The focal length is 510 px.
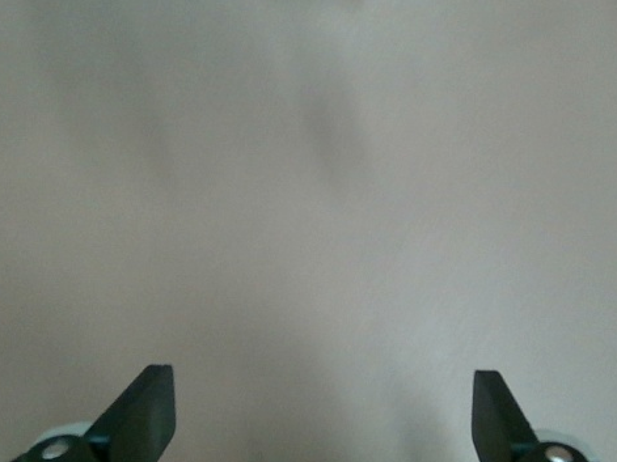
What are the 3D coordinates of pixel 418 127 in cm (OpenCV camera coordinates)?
(6.6, -6.2, 29.7)

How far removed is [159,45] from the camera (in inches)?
11.77

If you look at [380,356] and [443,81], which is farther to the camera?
[380,356]

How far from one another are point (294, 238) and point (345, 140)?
0.067 meters

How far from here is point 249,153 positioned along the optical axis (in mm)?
305

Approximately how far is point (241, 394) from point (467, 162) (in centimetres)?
19.9

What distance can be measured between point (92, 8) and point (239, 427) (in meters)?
0.266

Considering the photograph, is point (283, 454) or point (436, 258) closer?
point (436, 258)

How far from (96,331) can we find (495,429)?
267 millimetres

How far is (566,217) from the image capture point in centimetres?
30.0

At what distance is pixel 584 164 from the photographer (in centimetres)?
29.5

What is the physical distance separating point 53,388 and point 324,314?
0.173m

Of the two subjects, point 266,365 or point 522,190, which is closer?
point 522,190

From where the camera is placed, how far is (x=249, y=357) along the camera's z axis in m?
0.322

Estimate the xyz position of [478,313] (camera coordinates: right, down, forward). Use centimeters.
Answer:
(10.6, 5.1, 31.0)

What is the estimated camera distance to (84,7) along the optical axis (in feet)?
0.980

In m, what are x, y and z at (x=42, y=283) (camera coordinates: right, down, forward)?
(-0.159, 0.031, 0.322)

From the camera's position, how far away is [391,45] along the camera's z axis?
11.49 inches

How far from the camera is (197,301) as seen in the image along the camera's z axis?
319mm

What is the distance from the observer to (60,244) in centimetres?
31.8

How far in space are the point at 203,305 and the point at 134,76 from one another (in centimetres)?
14.2
